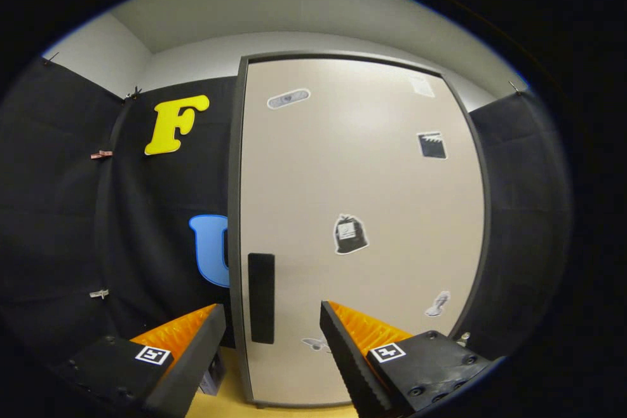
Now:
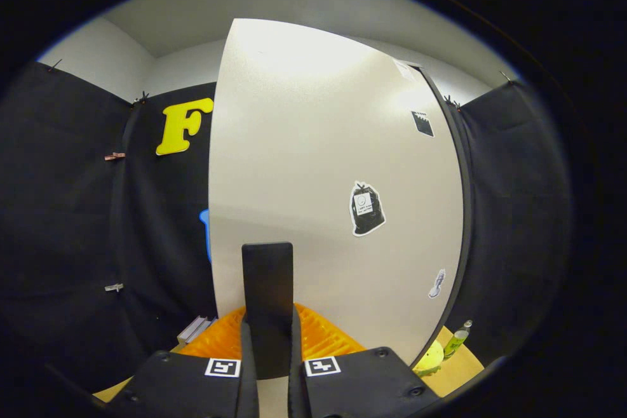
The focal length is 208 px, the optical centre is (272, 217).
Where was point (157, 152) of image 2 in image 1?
[146, 151]
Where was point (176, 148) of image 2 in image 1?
[167, 148]
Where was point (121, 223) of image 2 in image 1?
[106, 226]
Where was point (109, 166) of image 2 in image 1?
[95, 165]
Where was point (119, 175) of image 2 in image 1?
[105, 175]
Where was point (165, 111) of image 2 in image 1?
[157, 108]
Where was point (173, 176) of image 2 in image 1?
[162, 178]
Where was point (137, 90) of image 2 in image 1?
[130, 85]
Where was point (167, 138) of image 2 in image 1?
[157, 137]
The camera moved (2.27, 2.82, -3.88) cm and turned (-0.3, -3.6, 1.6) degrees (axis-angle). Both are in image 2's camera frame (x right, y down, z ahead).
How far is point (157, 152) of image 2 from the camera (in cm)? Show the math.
In image 1: (146, 151)
Lens distortion: too large to triangulate
Depth ≈ 81.0 cm
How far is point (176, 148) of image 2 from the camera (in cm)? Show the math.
In image 1: (167, 148)
Lens distortion: too large to triangulate
Depth ≈ 81.1 cm
